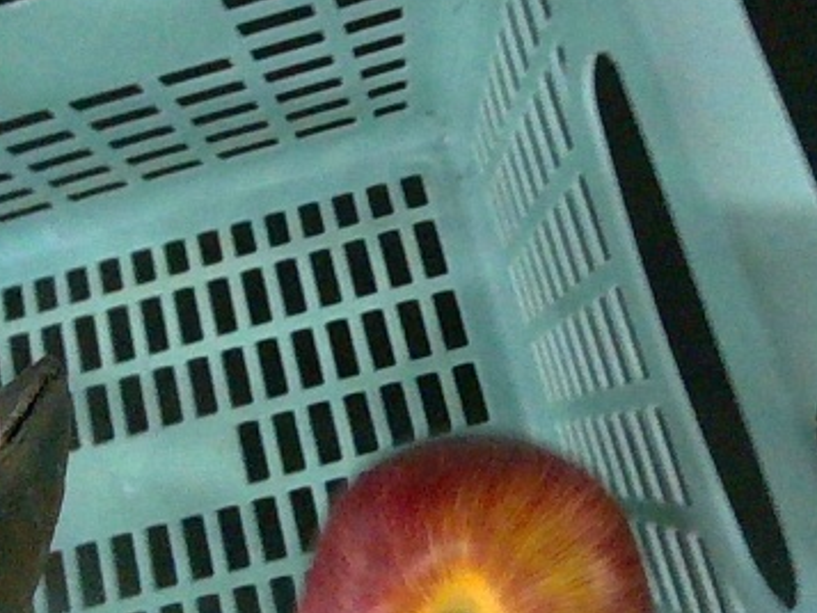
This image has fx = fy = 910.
Measured at the fingertips, my distance to the basket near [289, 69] is 21.8 centimetres.
